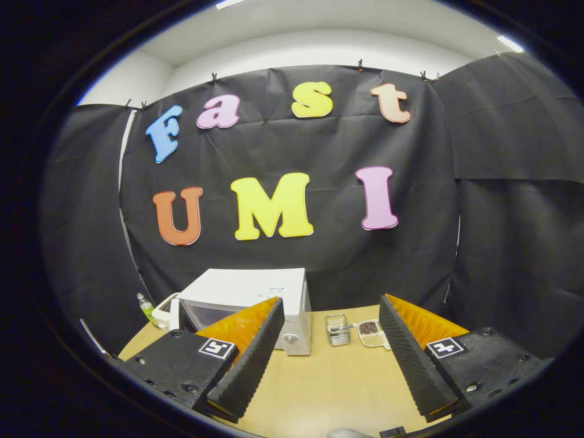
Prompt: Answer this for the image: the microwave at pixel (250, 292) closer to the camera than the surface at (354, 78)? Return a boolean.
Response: true

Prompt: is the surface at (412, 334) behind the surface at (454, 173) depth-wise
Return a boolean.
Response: false

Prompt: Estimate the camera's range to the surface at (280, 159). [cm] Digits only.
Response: 81.5

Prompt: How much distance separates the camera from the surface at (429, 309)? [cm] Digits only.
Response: 83.2

